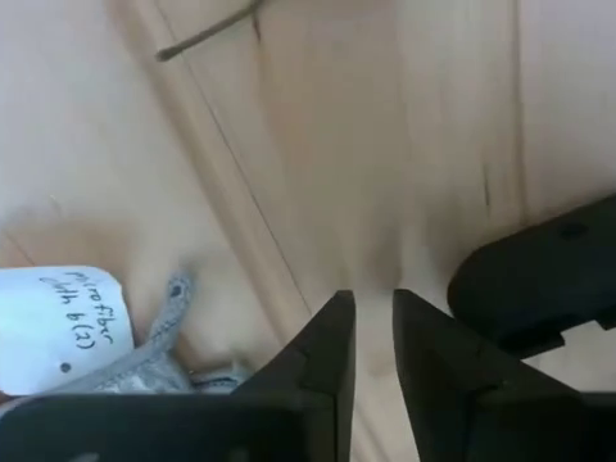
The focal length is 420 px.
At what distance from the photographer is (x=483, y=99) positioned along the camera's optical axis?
8.6cm

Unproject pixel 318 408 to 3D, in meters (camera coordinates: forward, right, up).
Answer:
(0.044, 0.001, -0.019)

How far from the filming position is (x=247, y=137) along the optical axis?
0.090 m

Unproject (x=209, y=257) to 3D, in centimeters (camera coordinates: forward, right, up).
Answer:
(10.4, -2.4, -0.6)

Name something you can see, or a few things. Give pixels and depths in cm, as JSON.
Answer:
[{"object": "white label", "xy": [64, 326], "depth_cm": 10.9}]

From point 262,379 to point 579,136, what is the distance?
8.5cm

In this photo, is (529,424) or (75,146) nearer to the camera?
(529,424)

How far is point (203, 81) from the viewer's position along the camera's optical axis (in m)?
0.084

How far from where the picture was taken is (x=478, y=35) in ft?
0.261

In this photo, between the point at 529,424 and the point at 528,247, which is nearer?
the point at 529,424

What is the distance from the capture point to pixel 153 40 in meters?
0.080

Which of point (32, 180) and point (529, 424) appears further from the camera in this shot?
point (32, 180)

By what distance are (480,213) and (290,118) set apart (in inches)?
2.01

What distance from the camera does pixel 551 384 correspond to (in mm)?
58

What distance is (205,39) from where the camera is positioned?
8.0cm

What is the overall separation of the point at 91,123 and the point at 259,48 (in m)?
0.038

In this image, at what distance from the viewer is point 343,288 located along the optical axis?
110 mm
